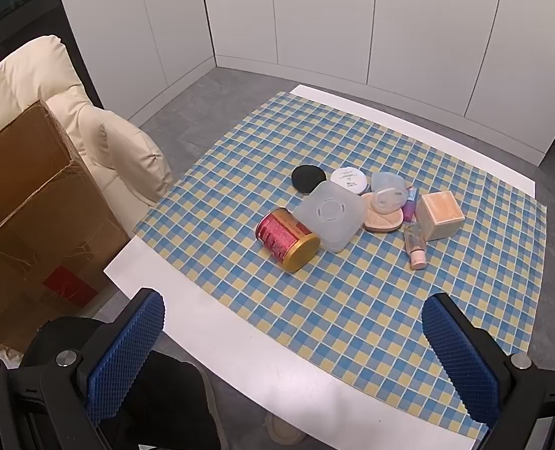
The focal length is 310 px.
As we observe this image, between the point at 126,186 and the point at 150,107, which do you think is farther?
the point at 150,107

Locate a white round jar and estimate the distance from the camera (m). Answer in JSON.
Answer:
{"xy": [348, 179], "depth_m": 0.452}

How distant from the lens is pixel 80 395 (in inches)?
2.25

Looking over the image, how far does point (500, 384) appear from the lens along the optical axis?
5.5cm

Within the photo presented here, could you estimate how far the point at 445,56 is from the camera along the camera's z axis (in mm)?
955

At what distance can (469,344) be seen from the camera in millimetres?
72

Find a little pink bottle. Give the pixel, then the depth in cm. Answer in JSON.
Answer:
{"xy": [416, 247], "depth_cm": 37.4}

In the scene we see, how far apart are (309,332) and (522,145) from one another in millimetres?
1326

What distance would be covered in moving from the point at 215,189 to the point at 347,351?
309 mm

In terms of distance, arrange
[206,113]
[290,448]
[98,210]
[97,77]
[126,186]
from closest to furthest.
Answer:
1. [98,210]
2. [126,186]
3. [290,448]
4. [97,77]
5. [206,113]

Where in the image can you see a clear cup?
(388, 189)

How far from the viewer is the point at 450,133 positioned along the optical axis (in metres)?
1.178

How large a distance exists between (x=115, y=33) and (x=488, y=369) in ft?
4.725

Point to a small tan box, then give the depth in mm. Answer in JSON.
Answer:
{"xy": [441, 214], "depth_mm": 369}

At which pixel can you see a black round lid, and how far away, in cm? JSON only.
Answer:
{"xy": [308, 178], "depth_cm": 46.6}

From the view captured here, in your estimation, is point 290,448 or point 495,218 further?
point 290,448

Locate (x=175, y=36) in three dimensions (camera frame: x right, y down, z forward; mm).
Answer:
(-518, -924, 1269)

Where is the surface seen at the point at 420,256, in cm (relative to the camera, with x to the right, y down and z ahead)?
(18.2, 4.3, 36.5)

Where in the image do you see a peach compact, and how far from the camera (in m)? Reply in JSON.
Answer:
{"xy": [383, 217], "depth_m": 0.409}

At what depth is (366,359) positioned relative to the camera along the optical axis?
32.2 centimetres

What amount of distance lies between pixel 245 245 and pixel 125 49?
1.190 meters

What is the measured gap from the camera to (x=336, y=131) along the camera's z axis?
537 millimetres

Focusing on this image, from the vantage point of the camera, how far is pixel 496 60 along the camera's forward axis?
0.829m
